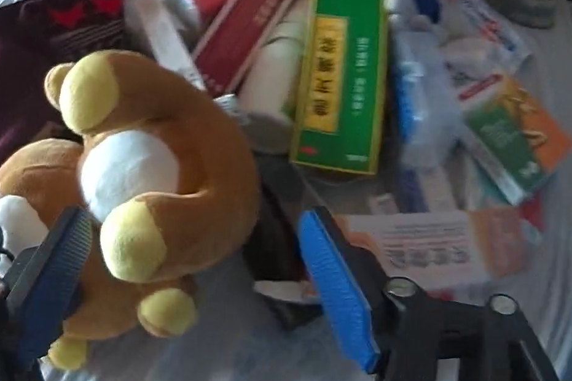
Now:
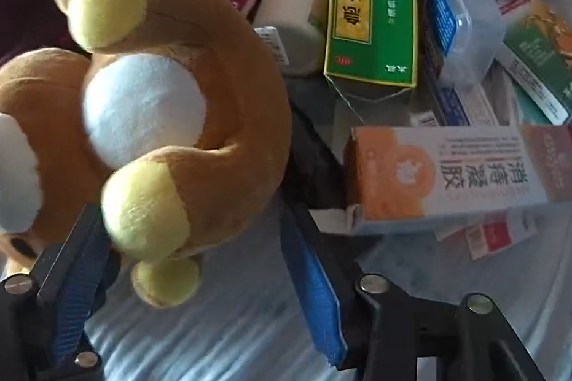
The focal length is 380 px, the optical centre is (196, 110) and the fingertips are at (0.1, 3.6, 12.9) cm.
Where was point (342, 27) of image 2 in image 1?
[311, 119]
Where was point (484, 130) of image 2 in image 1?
[432, 217]
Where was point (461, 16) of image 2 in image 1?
[420, 112]
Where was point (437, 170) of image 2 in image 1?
[382, 253]
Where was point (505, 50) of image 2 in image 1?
[468, 133]
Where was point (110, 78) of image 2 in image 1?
[99, 155]
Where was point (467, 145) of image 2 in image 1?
[413, 231]
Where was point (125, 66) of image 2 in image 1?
[110, 143]
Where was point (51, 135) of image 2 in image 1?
[57, 210]
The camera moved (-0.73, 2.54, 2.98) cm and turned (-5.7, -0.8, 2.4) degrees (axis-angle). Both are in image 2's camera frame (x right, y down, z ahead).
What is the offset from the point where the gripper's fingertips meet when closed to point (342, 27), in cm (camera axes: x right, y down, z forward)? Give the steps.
In image 1: (311, 119)
Lens distortion: too large to triangulate
Estimated depth ~ 19.3 cm
Right of the camera ~ 8.0 cm
Down from the camera ~ -4.6 cm
Offset = (right, down, depth) - fingertips = (8.0, -4.6, 19.3) - (0.1, 3.6, 12.9) = (7.9, -8.2, 6.4) cm
Between the fingers? no
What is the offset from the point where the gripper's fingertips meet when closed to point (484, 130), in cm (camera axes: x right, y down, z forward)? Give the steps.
In image 1: (432, 217)
Lens distortion: too large to triangulate
Estimated depth ~ 14.6 cm
Right of the camera ~ 14.1 cm
Down from the camera ~ 1.0 cm
Offset = (right, down, depth) - fingertips = (14.1, 1.0, 14.6) - (0.1, 3.6, 12.9) = (14.0, -2.6, 1.7) cm
Between the fingers? no
